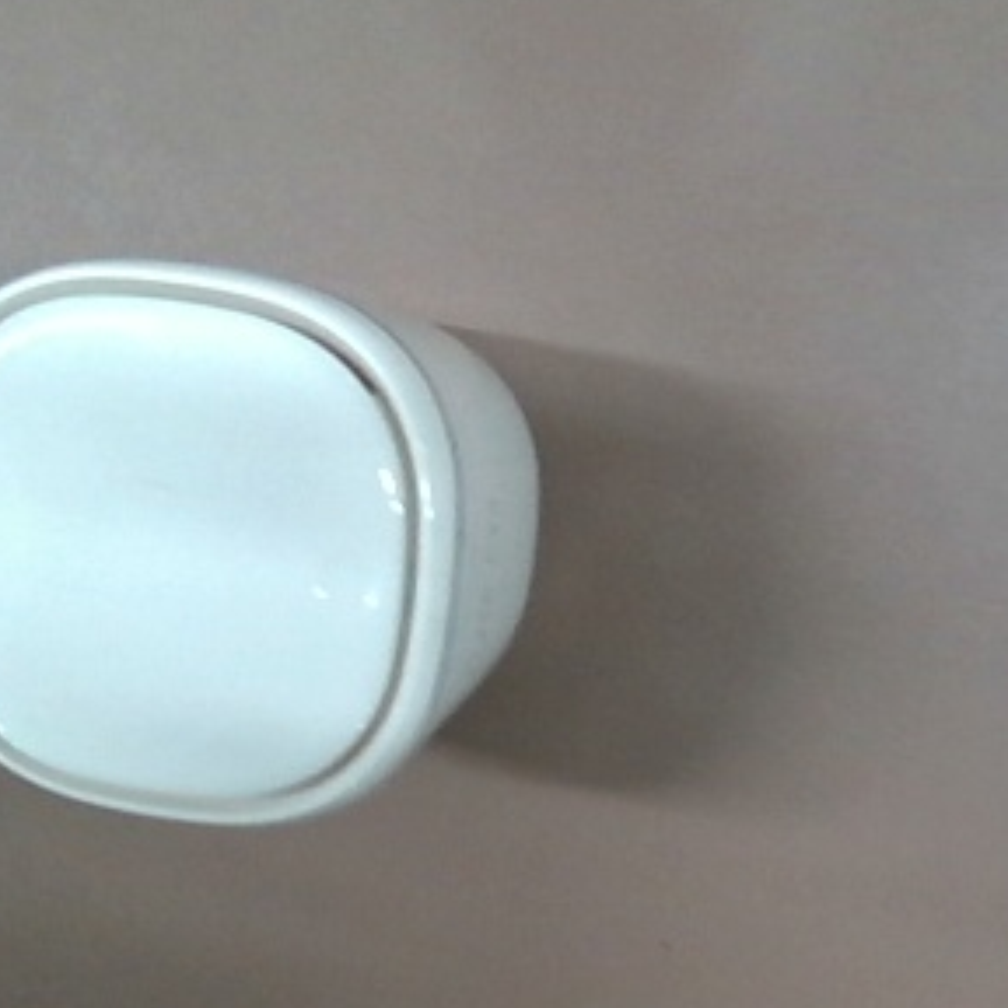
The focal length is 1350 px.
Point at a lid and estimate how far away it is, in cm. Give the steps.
Pixel: (166, 491)
Opposite edges: (151, 811), (171, 287)
Size in the image = √((171 − 151)² + (811 − 287)²) = 524 px
Actual size ≈ 12.3 cm
Distance from the camera = focal length × actual size ÷ size in the image = 1350 × 12.3 ÷ 524 = 31.7 cm
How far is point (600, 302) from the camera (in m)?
0.422
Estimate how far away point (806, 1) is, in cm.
39.9
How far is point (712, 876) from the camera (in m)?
0.456
